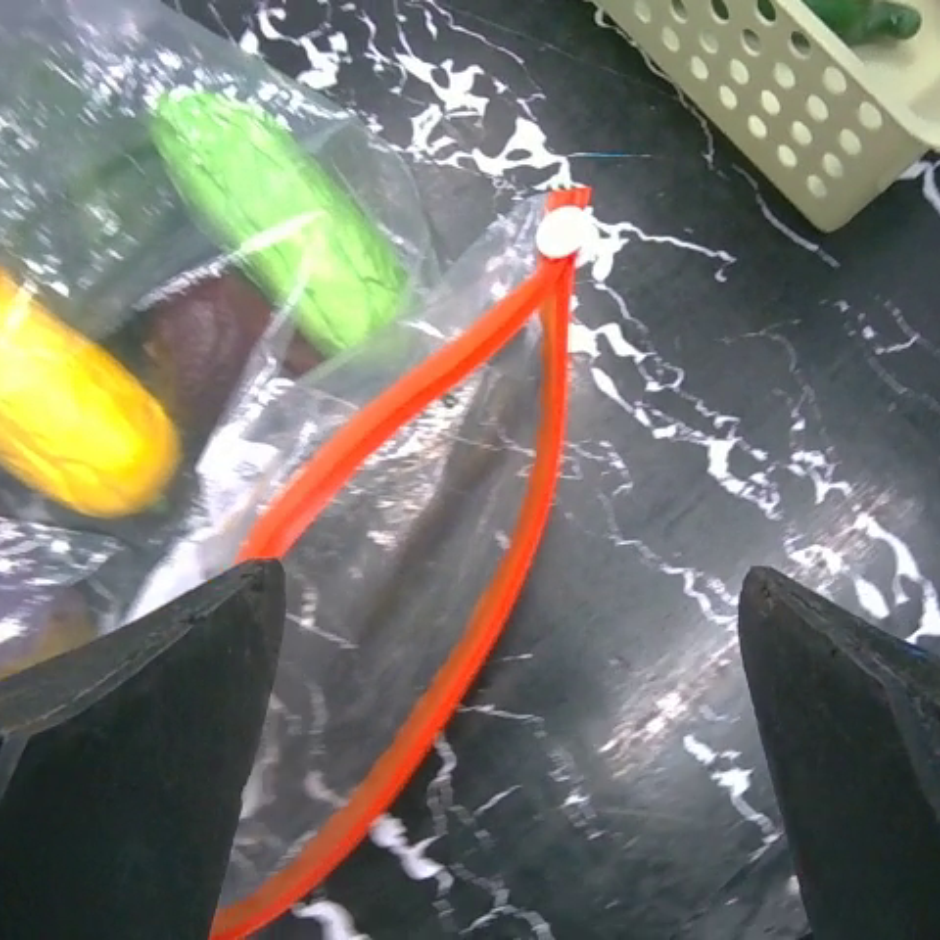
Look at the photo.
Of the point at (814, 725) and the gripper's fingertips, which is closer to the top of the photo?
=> The gripper's fingertips are nearer the top of the photo than the point at (814, 725).
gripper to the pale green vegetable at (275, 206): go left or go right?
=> That's left.
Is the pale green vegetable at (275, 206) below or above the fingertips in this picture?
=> The pale green vegetable at (275, 206) appears above the fingertips in the picture.
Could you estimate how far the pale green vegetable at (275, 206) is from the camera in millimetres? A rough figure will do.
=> That's 267 mm.
